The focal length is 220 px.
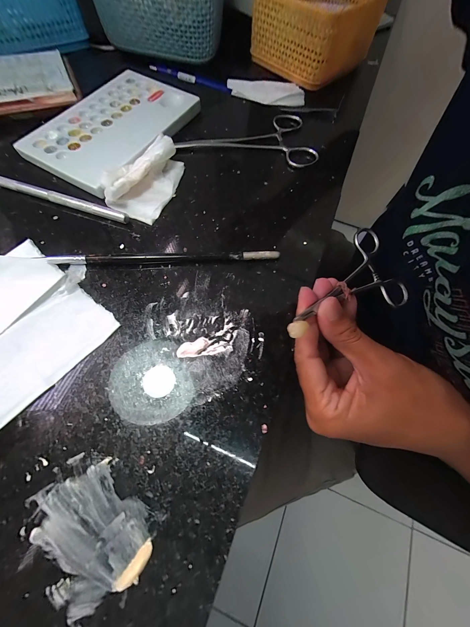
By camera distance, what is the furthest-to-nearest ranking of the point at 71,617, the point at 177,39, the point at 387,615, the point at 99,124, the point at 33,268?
1. the point at 387,615
2. the point at 177,39
3. the point at 99,124
4. the point at 33,268
5. the point at 71,617

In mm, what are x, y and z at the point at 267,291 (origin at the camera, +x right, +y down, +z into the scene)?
(24, -16, 163)

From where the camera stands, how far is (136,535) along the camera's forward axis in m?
0.11

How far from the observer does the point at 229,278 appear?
0.543ft

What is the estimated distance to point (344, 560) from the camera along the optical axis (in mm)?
898

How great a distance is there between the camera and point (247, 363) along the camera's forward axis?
0.14 meters

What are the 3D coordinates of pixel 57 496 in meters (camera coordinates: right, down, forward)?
(-0.091, 0.093, 0.113)

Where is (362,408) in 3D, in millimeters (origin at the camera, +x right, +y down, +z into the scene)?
(76, 57, 132)

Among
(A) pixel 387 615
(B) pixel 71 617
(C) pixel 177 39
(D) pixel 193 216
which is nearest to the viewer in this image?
(B) pixel 71 617

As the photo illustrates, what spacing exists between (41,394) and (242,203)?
0.20m

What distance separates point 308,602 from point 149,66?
58.72 inches

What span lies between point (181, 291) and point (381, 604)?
1324 mm

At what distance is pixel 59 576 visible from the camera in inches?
4.03

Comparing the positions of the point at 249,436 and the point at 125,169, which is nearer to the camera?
the point at 249,436

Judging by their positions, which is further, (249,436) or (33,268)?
(33,268)

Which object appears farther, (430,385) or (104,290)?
(104,290)

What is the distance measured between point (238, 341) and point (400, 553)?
4.515 feet

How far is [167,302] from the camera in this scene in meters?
0.16

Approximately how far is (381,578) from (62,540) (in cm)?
131.7

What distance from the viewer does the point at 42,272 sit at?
5.82 inches

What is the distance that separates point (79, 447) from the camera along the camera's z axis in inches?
4.77

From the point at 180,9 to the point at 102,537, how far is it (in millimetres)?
491

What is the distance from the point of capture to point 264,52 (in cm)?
30.7
